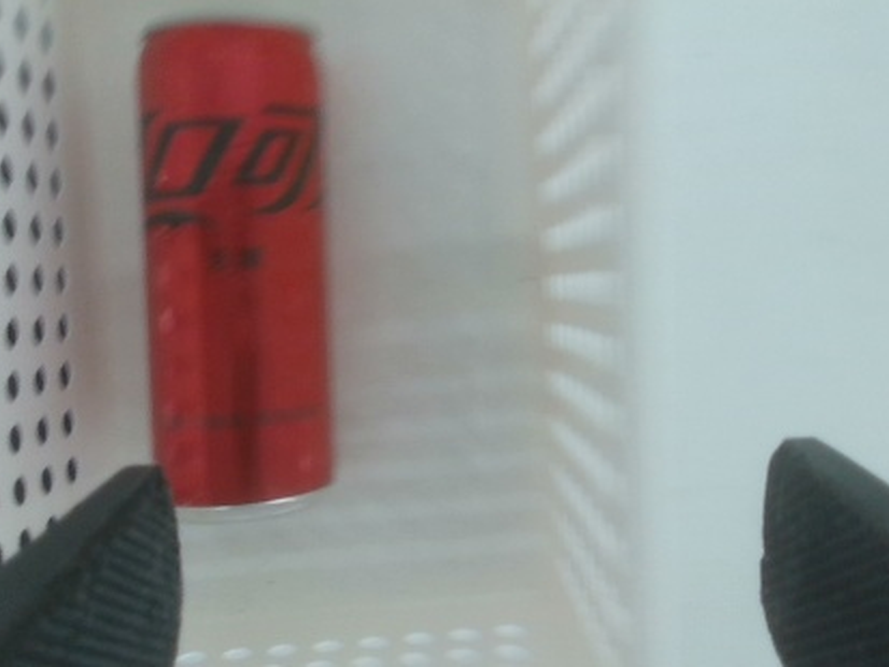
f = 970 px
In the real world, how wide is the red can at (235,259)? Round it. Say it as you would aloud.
five centimetres
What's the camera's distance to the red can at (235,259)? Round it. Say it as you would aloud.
twenty-six centimetres
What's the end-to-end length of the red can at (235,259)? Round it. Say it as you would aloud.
thirteen centimetres
